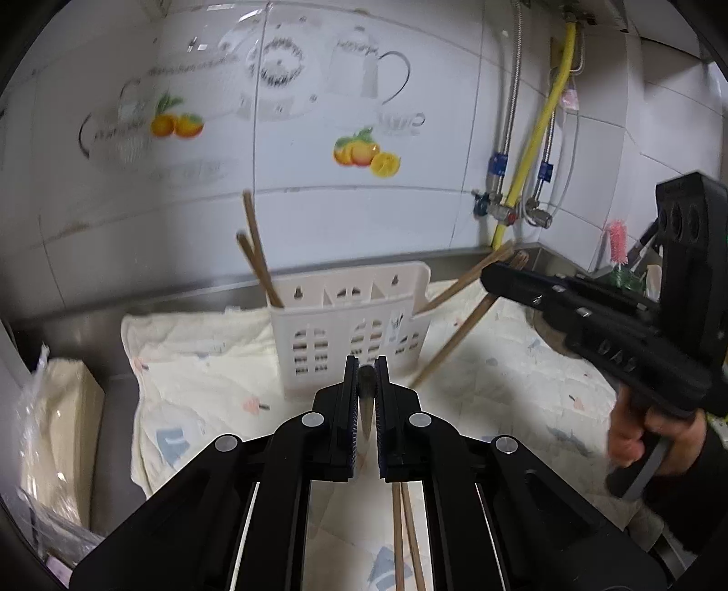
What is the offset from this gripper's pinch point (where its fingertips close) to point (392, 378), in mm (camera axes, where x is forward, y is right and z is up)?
(238, 35, -80)

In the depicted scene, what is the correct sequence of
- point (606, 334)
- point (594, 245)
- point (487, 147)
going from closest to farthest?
point (606, 334) < point (487, 147) < point (594, 245)

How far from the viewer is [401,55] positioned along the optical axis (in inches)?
10.71

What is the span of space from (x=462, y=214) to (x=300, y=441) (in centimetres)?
47.7

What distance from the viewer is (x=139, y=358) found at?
0.280 meters

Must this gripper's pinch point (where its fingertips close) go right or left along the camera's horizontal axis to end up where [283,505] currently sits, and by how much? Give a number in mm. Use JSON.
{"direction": "left", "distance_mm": 18}

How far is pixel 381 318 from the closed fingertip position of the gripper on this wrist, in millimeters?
164

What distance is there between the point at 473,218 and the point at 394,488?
1.490 feet

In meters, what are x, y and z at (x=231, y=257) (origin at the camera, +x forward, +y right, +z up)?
(0.333, -0.176, 0.047)

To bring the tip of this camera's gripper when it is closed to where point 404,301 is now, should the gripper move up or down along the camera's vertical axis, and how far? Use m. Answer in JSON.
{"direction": "up", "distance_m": 0.027}

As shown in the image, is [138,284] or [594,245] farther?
[594,245]

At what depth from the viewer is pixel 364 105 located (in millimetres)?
299

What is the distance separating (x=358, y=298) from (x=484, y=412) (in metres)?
0.229

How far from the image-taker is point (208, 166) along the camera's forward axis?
261mm

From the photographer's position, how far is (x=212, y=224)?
0.983 feet

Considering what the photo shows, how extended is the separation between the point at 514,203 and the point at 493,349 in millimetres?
291

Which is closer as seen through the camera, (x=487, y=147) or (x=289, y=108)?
(x=289, y=108)

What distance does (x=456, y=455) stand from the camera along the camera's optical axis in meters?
0.063

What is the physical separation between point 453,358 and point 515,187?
13.65 inches

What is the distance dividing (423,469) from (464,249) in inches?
19.14

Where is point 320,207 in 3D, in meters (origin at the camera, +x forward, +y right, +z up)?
(0.354, -0.061, 0.113)

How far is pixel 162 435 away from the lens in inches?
8.85

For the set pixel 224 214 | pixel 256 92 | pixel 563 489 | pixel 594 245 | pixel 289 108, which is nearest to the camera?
pixel 563 489

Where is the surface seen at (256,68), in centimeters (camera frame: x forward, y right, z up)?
(22.0, -12.3, 25.3)

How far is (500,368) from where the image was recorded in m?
0.402

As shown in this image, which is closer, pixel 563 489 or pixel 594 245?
pixel 563 489

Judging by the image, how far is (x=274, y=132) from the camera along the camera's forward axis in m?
0.274
